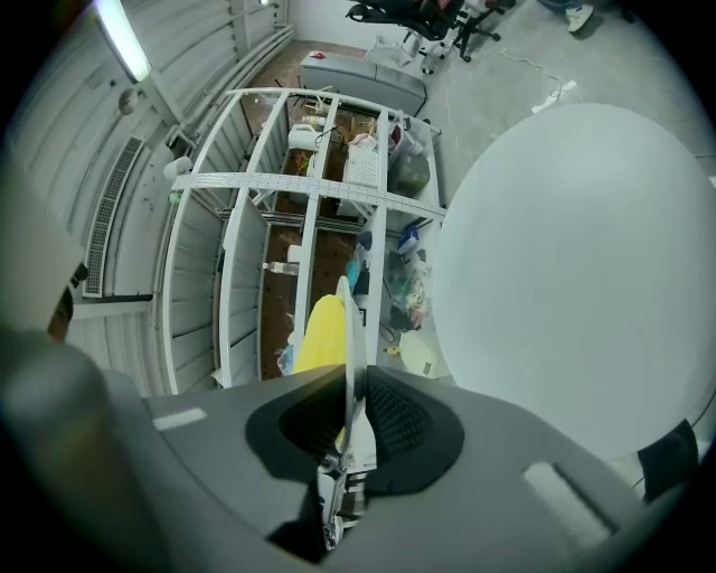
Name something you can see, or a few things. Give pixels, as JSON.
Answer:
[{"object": "corn", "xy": [322, 330]}, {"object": "plate", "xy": [582, 281]}]

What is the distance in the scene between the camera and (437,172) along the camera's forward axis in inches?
40.12

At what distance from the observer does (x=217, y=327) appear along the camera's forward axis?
1185 mm

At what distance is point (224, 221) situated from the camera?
1.05 m

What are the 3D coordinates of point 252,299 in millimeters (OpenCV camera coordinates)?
(-692, 103, 981)

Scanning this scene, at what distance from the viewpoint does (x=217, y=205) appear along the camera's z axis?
0.92 meters

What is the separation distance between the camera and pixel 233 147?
81.4 cm

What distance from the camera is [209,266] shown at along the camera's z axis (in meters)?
0.99

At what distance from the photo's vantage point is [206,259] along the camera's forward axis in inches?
36.85

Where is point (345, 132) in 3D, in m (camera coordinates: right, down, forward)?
(-0.109, -1.102, 0.996)

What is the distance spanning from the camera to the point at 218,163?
2.462ft
